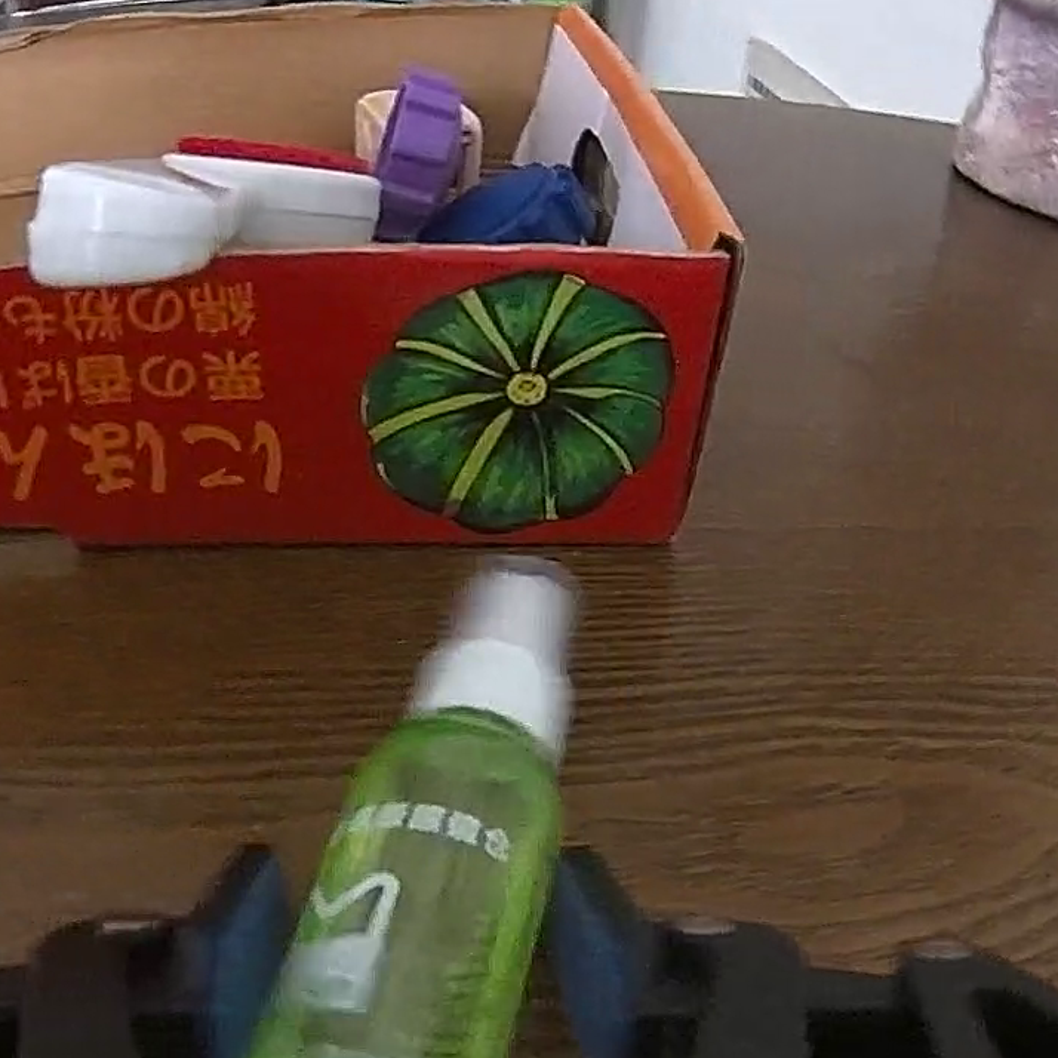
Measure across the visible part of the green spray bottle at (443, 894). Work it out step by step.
Actual size ≈ 2.8 cm
Opposite edges: (324, 850), (539, 931)
Apparent size = √((539 - 324)² + (931 - 850)²) = 230 px
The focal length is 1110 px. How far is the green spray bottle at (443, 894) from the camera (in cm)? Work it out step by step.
Depth = focal length · actual size / apparent size = 1110 · 2.8 / 230 = 13.5 cm
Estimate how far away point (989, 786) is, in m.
0.19
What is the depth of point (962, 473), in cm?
26.2
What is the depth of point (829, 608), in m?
0.22
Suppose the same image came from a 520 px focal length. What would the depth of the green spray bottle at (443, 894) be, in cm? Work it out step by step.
Depth = focal length · actual size / apparent size = 520 · 2.8 / 230 = 6.3 cm
